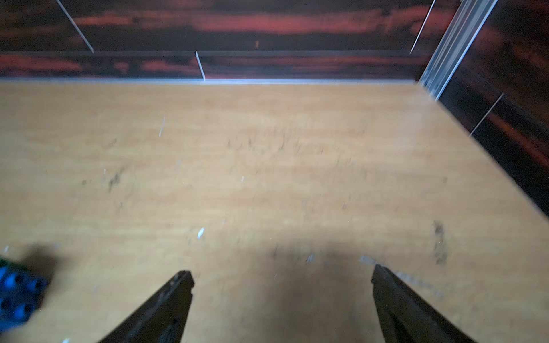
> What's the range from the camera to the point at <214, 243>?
18.2 cm.
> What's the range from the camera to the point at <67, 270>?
16.9 cm.
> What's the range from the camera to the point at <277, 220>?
19.7 cm.
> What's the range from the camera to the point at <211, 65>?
42.2 cm.
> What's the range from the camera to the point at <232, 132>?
29.0 cm.
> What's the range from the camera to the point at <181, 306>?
8.7 cm.
